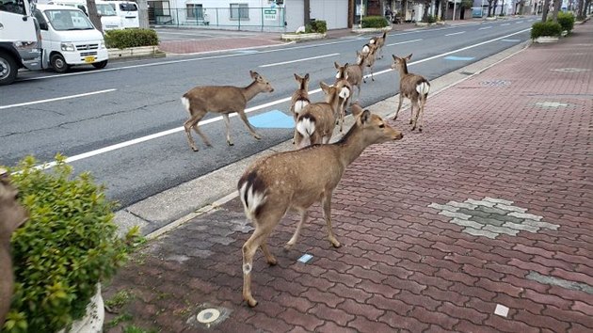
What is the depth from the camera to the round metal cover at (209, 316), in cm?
388.9
